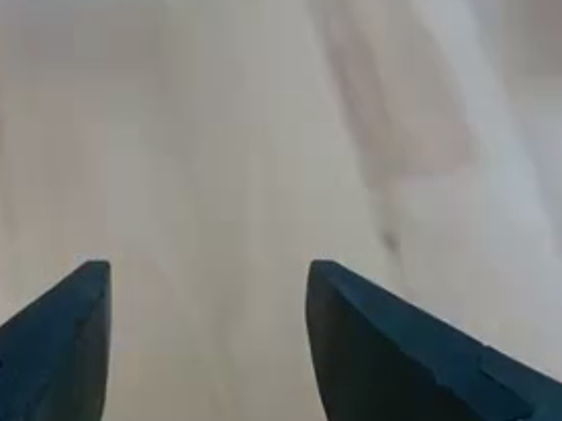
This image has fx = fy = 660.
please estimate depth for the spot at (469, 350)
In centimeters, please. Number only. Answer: 8.0
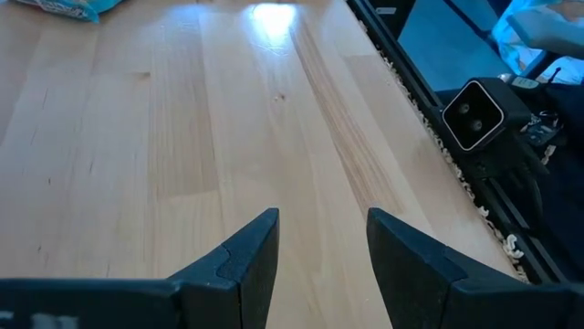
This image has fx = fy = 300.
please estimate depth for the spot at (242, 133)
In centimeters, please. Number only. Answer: 23.5
